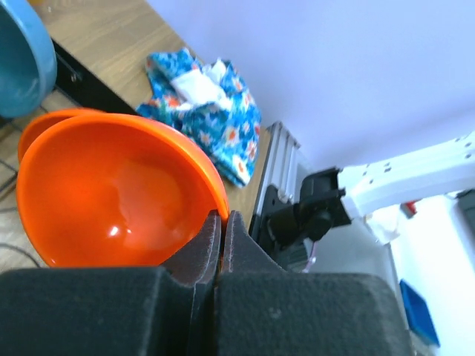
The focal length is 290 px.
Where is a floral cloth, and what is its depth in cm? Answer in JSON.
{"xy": [215, 107], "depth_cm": 38.5}
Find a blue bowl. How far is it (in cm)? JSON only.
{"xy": [20, 18], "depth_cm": 19.9}
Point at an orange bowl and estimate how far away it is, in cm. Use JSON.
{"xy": [117, 189], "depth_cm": 17.8}
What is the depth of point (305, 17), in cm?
54.8
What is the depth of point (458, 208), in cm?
208.9
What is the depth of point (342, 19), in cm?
53.6
